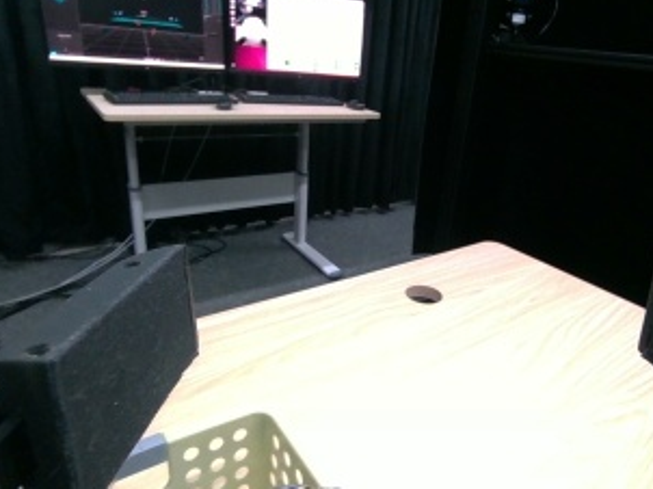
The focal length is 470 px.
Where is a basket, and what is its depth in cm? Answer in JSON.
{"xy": [236, 455], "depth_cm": 29.7}
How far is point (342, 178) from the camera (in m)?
2.777
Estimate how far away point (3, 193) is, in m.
1.866
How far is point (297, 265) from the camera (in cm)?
221.6
